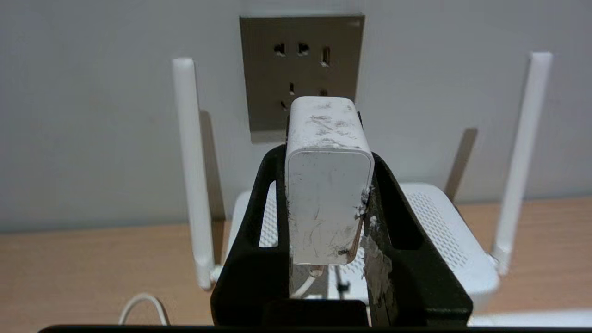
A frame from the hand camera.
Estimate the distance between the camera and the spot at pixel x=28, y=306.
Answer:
About 234 millimetres
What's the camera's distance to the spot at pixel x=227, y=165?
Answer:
About 270 millimetres
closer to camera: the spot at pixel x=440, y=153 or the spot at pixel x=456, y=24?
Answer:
The spot at pixel x=456, y=24
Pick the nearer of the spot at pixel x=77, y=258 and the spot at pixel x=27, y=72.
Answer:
The spot at pixel x=27, y=72
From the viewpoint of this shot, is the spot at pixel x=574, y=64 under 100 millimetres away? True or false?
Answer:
False
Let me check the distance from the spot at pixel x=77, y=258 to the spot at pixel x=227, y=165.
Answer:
About 158 millimetres
